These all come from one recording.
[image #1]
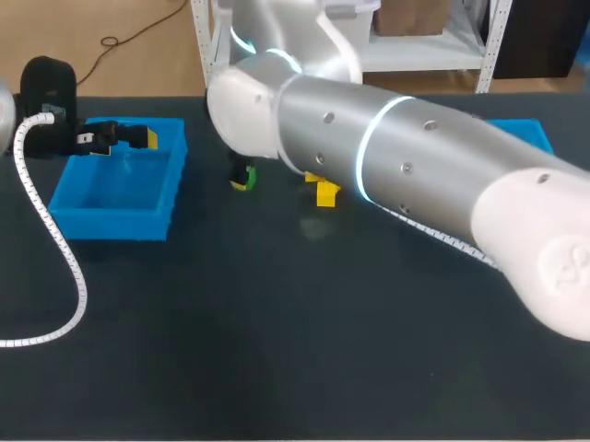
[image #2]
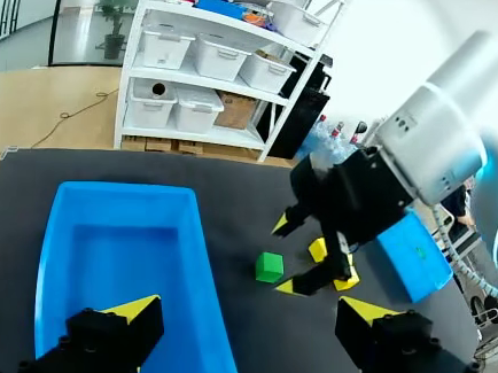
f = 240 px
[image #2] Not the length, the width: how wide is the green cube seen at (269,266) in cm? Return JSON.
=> {"value_cm": 3.9}
